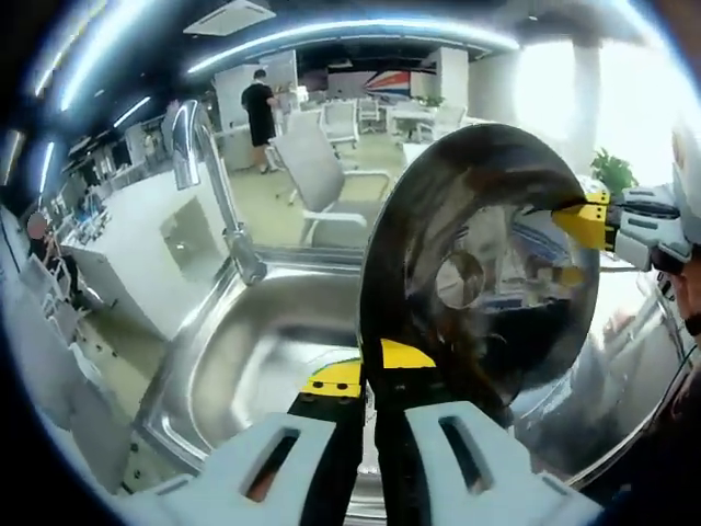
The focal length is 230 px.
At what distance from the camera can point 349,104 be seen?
244.2 centimetres

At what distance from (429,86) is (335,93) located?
225.5 cm

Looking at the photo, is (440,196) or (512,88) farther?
(512,88)

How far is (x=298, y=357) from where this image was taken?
1.322 feet

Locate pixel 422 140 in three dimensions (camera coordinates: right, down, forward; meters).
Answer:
(0.857, -1.472, 2.769)

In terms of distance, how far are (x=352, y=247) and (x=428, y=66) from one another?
5544mm

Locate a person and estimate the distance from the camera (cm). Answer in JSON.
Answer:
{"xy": [261, 109], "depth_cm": 261.3}

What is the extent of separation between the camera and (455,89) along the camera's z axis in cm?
425.0

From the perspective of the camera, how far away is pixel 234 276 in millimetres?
389

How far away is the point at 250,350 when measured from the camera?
373 millimetres

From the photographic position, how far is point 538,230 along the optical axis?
0.423 ft

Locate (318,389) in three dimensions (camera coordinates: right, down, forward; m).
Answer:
(-0.015, 0.052, 0.076)

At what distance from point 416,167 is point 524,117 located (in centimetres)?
514.9

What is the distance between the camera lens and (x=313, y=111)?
1.952 metres

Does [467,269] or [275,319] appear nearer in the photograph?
[467,269]

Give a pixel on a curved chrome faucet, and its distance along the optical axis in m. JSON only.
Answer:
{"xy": [213, 176], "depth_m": 0.273}

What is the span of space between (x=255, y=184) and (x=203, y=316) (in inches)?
121.17

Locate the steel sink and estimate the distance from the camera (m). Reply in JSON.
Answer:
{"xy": [262, 351], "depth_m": 0.390}

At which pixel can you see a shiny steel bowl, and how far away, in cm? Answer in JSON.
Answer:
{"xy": [482, 262], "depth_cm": 13.7}

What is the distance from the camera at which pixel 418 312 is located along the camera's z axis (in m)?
0.126

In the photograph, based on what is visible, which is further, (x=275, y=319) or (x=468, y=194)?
(x=275, y=319)
